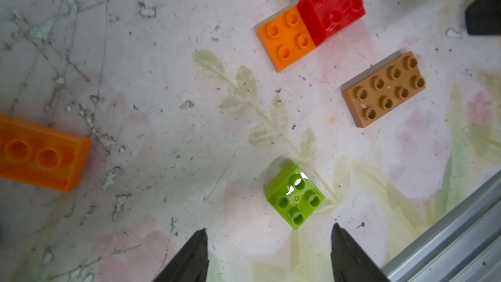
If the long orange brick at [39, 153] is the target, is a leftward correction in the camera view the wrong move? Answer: no
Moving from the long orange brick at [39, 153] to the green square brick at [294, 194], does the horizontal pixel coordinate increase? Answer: yes
